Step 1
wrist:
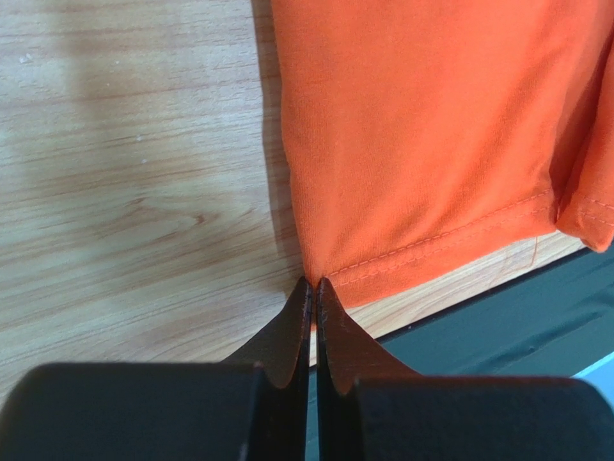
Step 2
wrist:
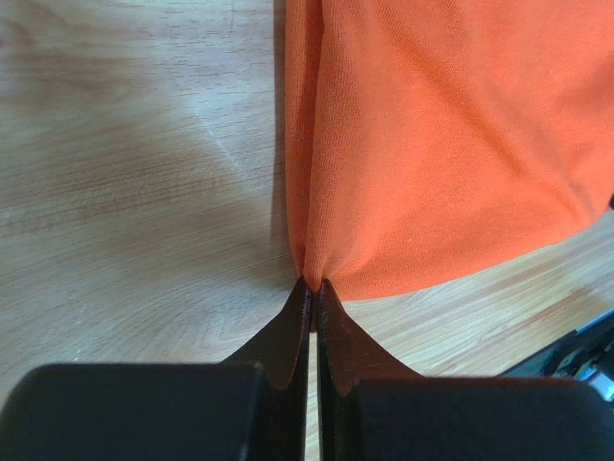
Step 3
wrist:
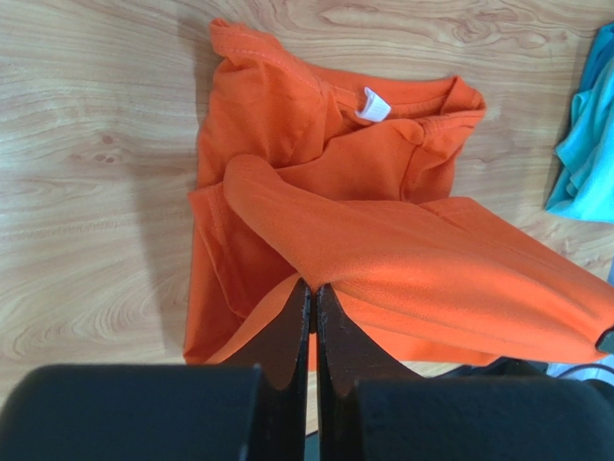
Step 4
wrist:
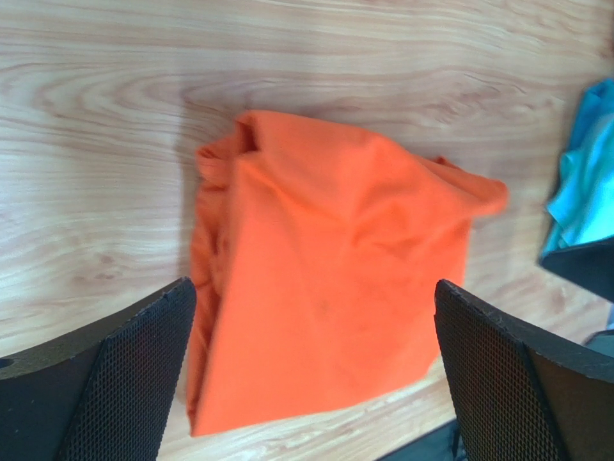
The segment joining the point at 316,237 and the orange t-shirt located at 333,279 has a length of 36 mm.
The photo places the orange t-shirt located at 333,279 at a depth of 297 mm.
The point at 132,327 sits 99 mm from the camera.
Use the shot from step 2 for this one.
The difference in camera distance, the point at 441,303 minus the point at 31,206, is 124 mm.
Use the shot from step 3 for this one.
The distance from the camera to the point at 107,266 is 253 mm.
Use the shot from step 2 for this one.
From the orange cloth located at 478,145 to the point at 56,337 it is 149 mm.
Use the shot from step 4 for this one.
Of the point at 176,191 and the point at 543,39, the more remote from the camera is the point at 543,39.
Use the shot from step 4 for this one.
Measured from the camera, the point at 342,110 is 304 mm away.
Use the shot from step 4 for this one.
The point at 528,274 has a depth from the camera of 488 mm.
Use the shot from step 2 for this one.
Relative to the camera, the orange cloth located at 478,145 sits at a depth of 150 mm.
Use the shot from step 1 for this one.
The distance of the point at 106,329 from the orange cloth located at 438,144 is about 126 mm.
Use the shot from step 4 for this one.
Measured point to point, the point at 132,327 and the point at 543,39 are 442 mm apart.
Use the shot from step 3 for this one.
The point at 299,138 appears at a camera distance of 279 mm.
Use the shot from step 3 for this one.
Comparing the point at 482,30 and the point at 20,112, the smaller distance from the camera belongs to the point at 20,112.
